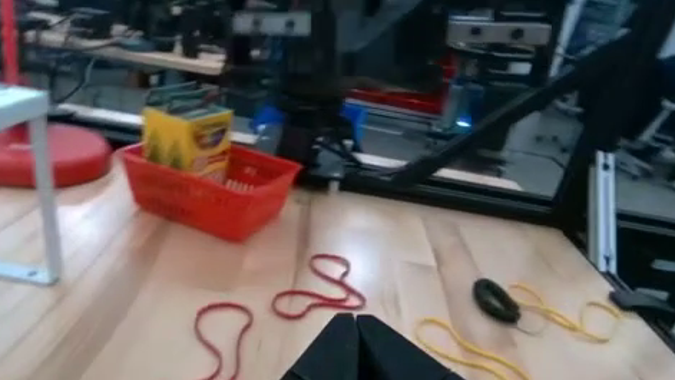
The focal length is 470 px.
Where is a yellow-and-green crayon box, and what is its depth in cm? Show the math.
Location: (185, 139)
Endpoints: (144, 141), (230, 141)
Size in the image = 230 − 144 = 86 px
True size ≈ 8.5 cm
Distance from the camera = focal length × true size ÷ size in the image = 470 × 8.5 ÷ 86 = 46.5 cm
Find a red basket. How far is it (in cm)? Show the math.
Location: (227, 208)
Endpoints: (122, 158), (281, 207)
Size in the image = √((281 − 122)² + (207 − 158)²) = 166 px
True size ≈ 15.9 cm
Distance from the camera = focal length × true size ÷ size in the image = 470 × 15.9 ÷ 166 = 45.0 cm
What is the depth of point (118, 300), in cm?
34.1
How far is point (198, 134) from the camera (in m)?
0.442
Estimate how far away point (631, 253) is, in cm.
61.4
